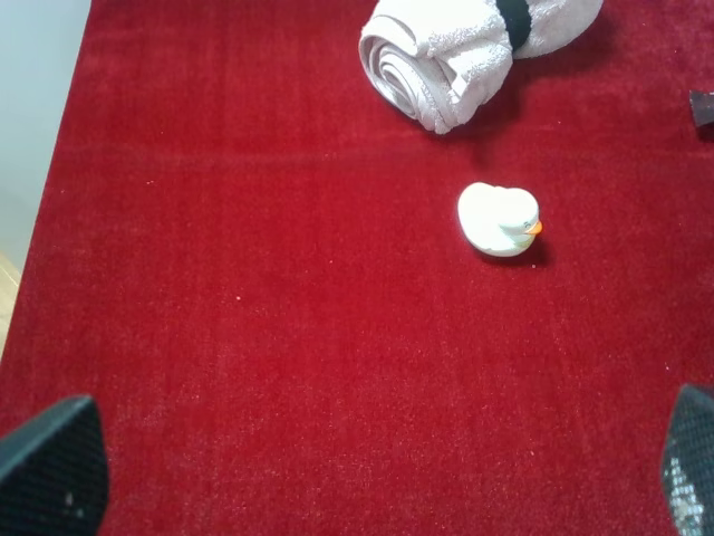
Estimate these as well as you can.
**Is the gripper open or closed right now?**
The gripper is open, with its two fingers wide apart.

**Find the distance between the spot at (388, 66) and the camera.**
17.1 inches

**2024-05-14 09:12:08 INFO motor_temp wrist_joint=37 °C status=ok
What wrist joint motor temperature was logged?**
The logged wrist joint motor temperature was 37 °C.

**Please report the distance between the lens and the spot at (256, 449).**
14.2 inches

**Can you tell how far the towel at pixel (441, 57) is from the camera?**
16.2 inches

**Estimate the camera's range to the spot at (137, 197).**
17.3 inches

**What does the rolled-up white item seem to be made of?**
It seems to be made of fluffy terry cloth.

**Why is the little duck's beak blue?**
It isn't blue; the beak is orange.

